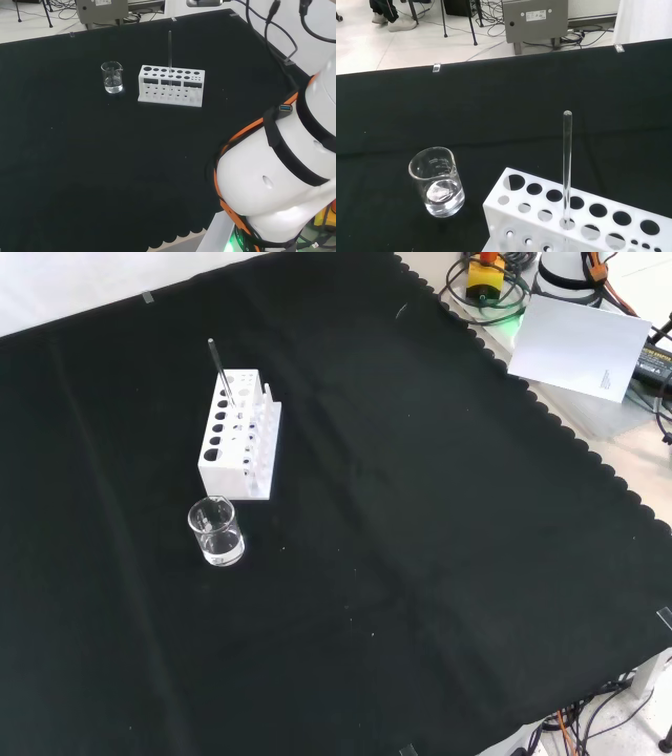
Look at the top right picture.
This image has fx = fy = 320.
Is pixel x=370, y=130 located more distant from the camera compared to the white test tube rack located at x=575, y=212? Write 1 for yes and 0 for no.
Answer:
1
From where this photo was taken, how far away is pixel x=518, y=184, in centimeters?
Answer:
46.0 cm.
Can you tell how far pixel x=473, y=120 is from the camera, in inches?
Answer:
27.6 in.
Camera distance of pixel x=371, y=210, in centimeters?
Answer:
54.4 cm.
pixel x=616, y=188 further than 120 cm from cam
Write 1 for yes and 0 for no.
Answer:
0
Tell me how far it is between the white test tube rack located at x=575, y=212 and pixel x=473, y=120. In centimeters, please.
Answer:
36.0 cm.
